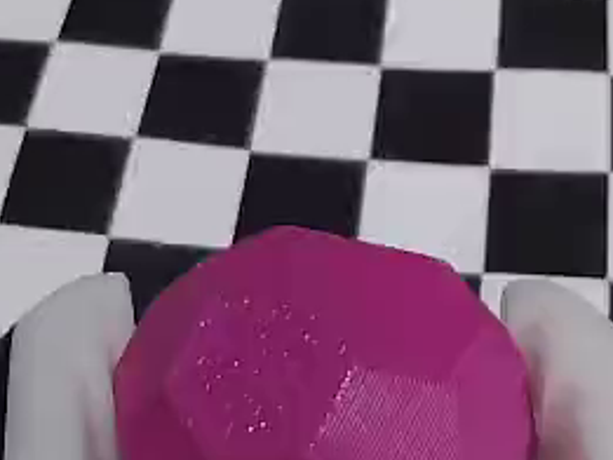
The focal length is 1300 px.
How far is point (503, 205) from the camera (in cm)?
21.1
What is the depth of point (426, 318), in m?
0.106
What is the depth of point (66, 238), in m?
0.207
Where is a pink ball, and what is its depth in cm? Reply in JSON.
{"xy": [325, 404], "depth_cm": 9.8}
